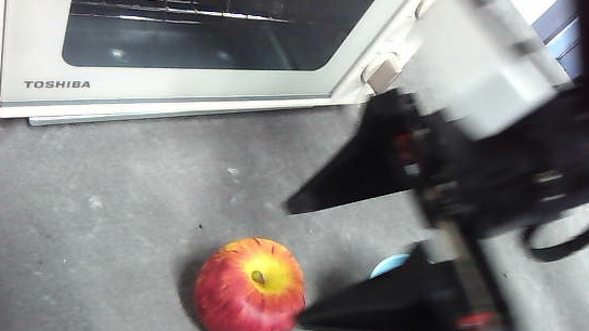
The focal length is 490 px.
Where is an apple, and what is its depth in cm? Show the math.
Position in the image: (250, 285)
Edge pixels: (195, 303), (303, 281)
Size in pixels = √((303 - 195)² + (303 - 281)²) = 110 px
True size ≈ 7.2 cm
Distance from the camera = focal length × true size / size in pixels = 490 × 7.2 / 110 = 32.1 cm
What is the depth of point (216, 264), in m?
0.315
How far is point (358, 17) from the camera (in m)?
0.390
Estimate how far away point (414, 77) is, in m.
0.654
